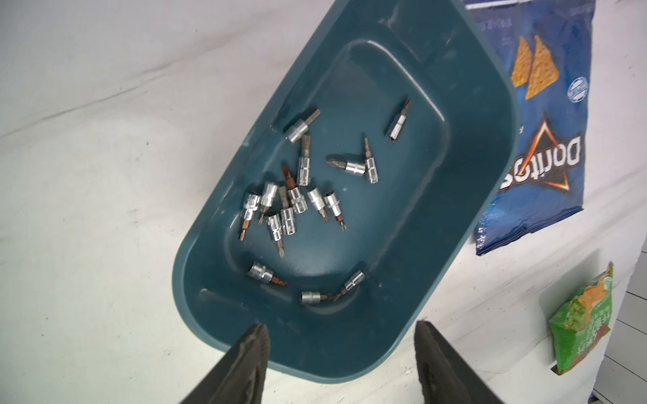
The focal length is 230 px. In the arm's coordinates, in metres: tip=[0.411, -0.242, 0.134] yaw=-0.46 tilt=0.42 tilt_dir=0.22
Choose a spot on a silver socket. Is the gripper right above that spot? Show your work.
Silver socket: pixel (297, 199)
Going straight down, the gripper lands at: (288, 236)
Error right in the image ≈ 0.008 m
Error up in the image ≈ 0.032 m
Image right, in the arm's axes = (cos(yaw), sin(yaw)) = (cos(-0.46), sin(-0.46)) = (0.896, -0.444)
Image up, in the arm's axes = (-sin(yaw), cos(yaw)) = (0.444, 0.896)
Move = error right × image right + error up × image up = 0.008 × (0.896, -0.444) + 0.032 × (0.444, 0.896) = (0.021, 0.025) m
New position = tip + move = (0.411, -0.242) + (0.021, 0.025) = (0.432, -0.217) m
Length of the move = √(0.021² + 0.025²) = 0.033 m
Lined up (within 0.02 m)? 0.033 ≥ 0.02, so no
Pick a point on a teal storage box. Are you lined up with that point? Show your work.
Teal storage box: pixel (387, 51)
Going straight down, the gripper lands at: (288, 236)
Error right in the image ≈ 0.085 m
Error up in the image ≈ 0.144 m
Image right, in the arm's axes = (cos(yaw), sin(yaw)) = (cos(-0.46), sin(-0.46)) = (0.896, -0.444)
Image up, in the arm's axes = (-sin(yaw), cos(yaw)) = (0.444, 0.896)
Move = error right × image right + error up × image up = 0.085 × (0.896, -0.444) + 0.144 × (0.444, 0.896) = (0.140, 0.091) m
New position = tip + move = (0.411, -0.242) + (0.140, 0.091) = (0.551, -0.151) m
Length of the move = √(0.140² + 0.091²) = 0.167 m
Lined up (within 0.02 m)? 0.167 ≥ 0.02, so no
